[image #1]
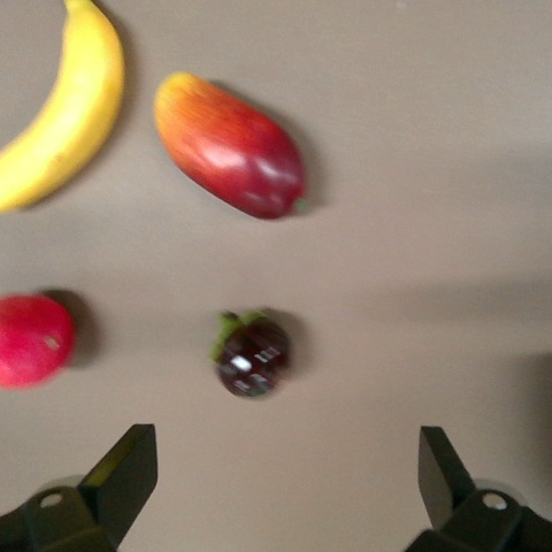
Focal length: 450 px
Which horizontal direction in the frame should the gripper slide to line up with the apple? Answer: left
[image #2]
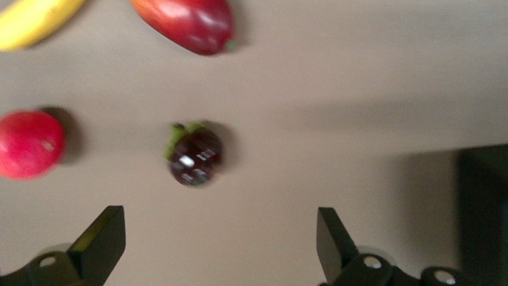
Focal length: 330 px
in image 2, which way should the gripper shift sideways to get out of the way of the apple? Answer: right
